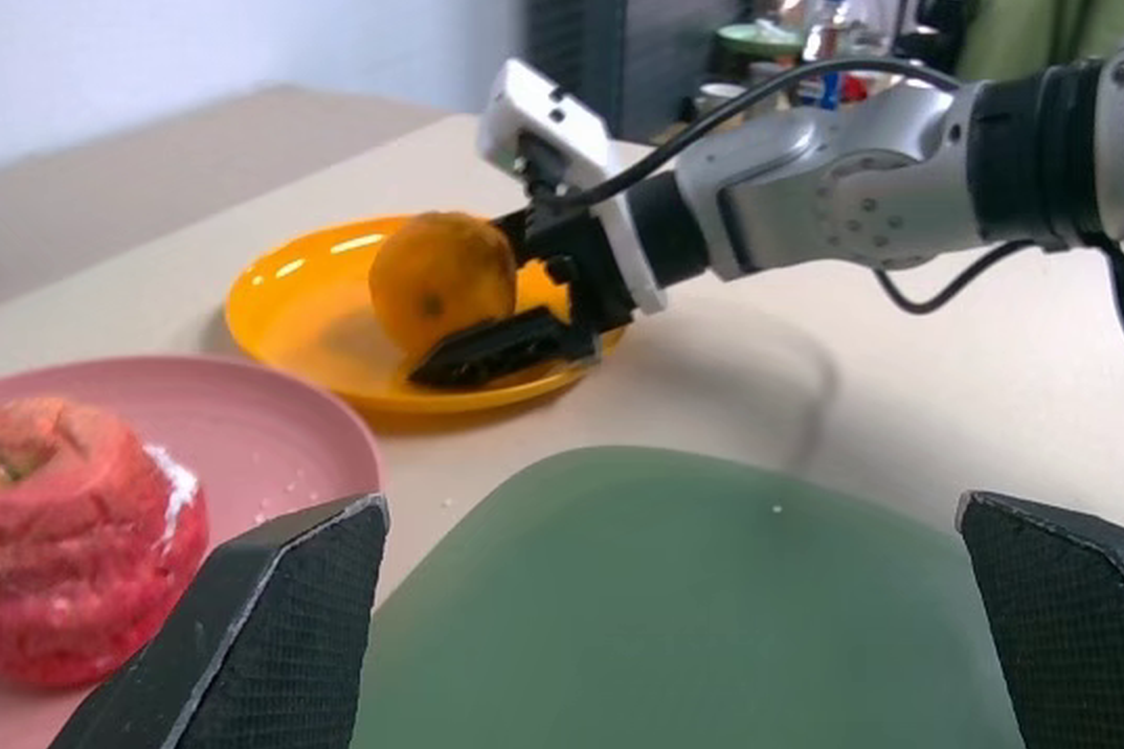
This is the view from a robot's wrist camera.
the orange-yellow round fruit at (442, 275) width (real) - 68 millimetres.
the pink plate at (271, 442) camera range - 332 millimetres.
